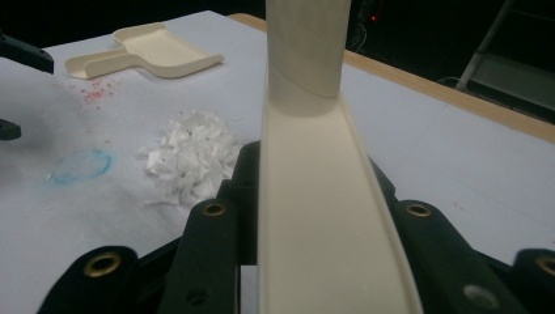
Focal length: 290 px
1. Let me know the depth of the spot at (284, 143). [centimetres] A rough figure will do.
9 centimetres
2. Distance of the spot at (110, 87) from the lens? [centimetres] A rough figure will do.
37 centimetres
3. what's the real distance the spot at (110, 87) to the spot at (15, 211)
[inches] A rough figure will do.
8 inches
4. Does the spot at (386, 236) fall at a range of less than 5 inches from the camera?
yes
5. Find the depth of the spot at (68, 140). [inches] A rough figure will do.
11 inches
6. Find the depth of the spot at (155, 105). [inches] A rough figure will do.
13 inches
